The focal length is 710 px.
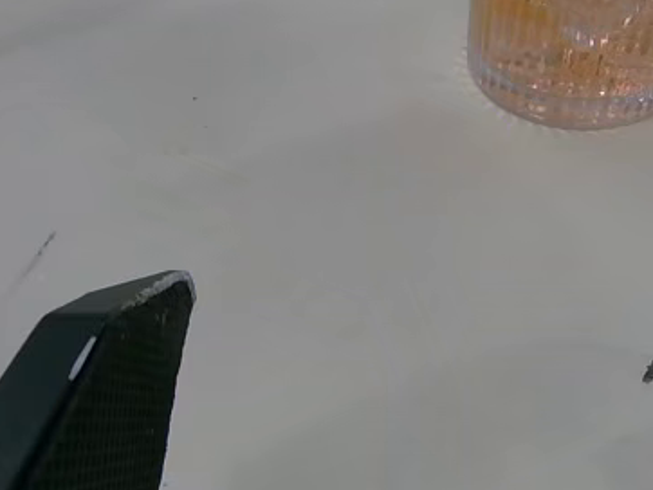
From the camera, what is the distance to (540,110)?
0.205 m

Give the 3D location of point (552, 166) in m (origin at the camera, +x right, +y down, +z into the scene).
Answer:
(0.063, -0.022, 0.194)

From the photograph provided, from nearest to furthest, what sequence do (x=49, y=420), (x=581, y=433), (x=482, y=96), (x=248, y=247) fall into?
(x=49, y=420)
(x=581, y=433)
(x=248, y=247)
(x=482, y=96)

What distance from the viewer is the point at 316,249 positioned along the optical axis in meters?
0.178

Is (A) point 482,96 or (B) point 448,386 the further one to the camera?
(A) point 482,96

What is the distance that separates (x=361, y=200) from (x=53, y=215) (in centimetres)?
8.2

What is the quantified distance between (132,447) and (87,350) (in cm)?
1.5

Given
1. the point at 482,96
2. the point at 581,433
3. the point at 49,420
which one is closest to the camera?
the point at 49,420

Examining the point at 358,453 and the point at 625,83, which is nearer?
the point at 358,453

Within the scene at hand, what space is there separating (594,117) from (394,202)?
2.61 inches

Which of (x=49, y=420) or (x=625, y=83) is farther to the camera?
(x=625, y=83)

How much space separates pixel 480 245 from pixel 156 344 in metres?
0.106

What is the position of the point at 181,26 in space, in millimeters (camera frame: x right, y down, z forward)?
(-51, -76, 249)

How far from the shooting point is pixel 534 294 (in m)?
0.165

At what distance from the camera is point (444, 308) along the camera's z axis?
0.164 meters

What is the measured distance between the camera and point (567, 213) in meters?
0.182

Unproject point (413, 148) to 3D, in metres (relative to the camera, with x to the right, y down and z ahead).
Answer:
(0.025, -0.028, 0.202)

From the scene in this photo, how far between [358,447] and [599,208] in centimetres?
9.2

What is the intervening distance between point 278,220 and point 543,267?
68 mm

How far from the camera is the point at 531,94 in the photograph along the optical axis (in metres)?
0.204

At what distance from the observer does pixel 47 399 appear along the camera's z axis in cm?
6.6

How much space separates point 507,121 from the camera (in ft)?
0.684

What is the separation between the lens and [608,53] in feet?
0.610
